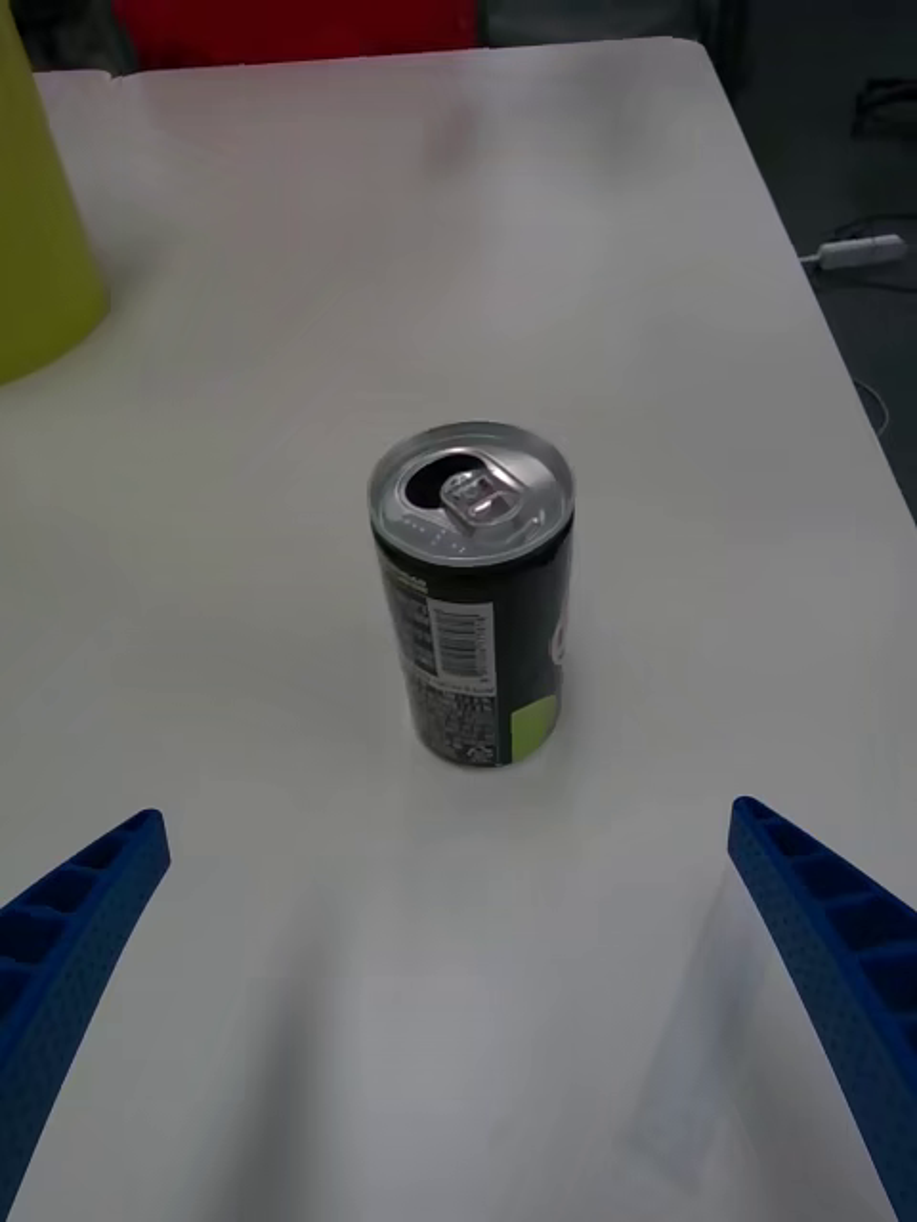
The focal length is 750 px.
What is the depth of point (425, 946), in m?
0.213
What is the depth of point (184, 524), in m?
0.335
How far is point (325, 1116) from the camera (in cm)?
18.9
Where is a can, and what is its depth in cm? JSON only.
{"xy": [472, 548], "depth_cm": 17.7}
